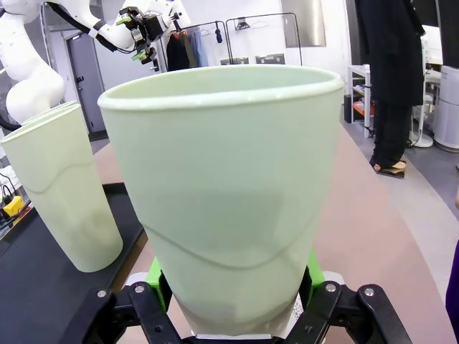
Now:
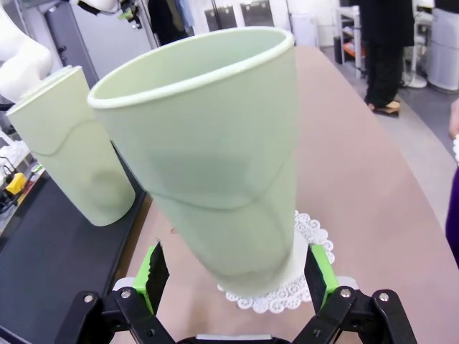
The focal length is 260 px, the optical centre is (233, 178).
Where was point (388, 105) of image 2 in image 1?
[394, 166]
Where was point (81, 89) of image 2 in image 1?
[78, 128]
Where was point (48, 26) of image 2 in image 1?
[69, 54]
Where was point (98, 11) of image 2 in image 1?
[115, 48]
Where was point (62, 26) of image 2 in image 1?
[82, 56]
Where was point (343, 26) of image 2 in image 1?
[354, 84]
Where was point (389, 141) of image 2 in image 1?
[394, 209]
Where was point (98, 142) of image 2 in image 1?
[90, 186]
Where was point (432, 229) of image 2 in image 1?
[433, 305]
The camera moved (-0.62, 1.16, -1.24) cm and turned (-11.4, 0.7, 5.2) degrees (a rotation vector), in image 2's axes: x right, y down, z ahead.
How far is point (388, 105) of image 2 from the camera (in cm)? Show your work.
In image 1: (394, 166)
Lens distortion: too large to triangulate
Estimated depth ≈ 177.6 cm
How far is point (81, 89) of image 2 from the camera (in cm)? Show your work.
In image 1: (78, 128)
Lens distortion: too large to triangulate
Estimated depth ≈ 19.2 cm
